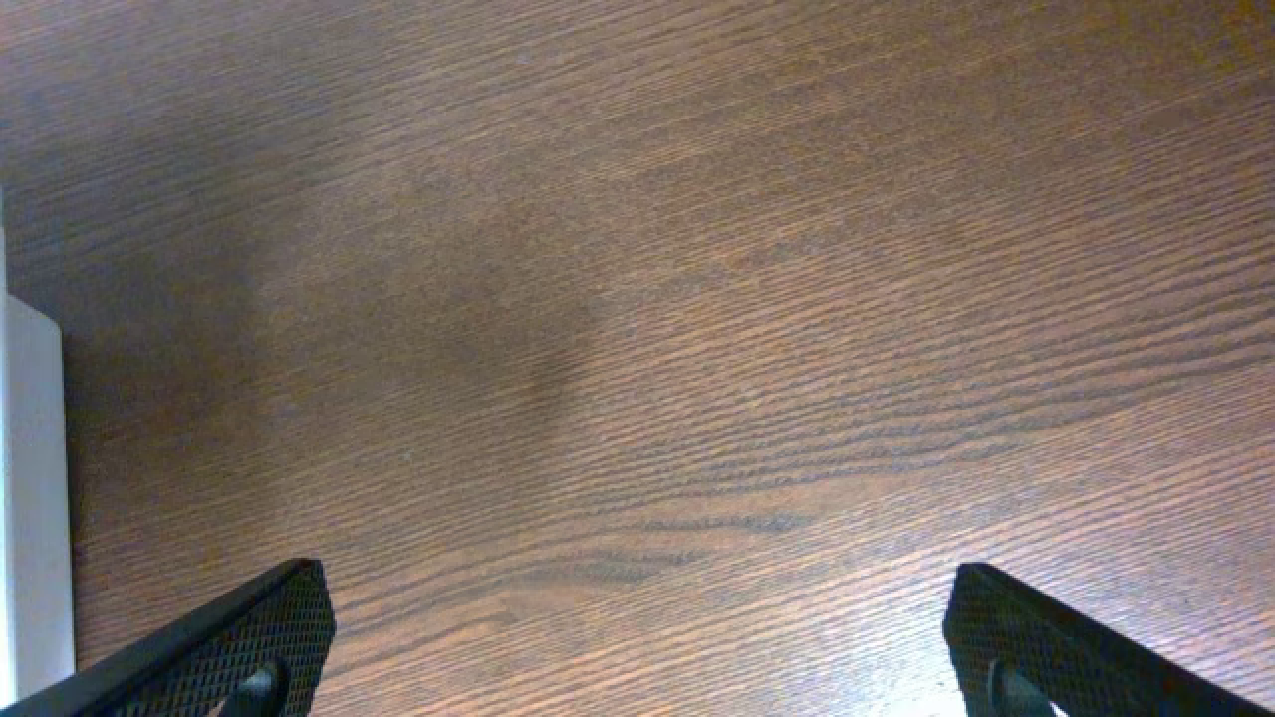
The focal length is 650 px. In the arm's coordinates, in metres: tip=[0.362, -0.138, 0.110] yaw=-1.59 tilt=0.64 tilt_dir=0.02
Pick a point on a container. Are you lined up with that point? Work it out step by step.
Container: pixel (30, 498)
Going straight down, the gripper lands at: (643, 541)
Offset right in the image ~ -0.191 m
Offset up in the image ~ 0.011 m
Image right, in the arm's axes = (cos(yaw), sin(yaw)) = (cos(-1.59), sin(-1.59)) = (-0.019, -1.000)
Image up, in the arm's axes = (-sin(yaw), cos(yaw)) = (1.000, -0.019)
Move = offset right * image right + offset up * image up = -0.191 * (-0.019, -1.000) + 0.011 * (1.000, -0.019) = (0.015, 0.191) m
Goal = tip + move = (0.362, -0.138) + (0.015, 0.191) = (0.377, 0.053) m
Length of the move = sqrt(0.015**2 + 0.191**2) = 0.192 m
Lined up (within 0.02 m)? 0.192 >= 0.02, so no
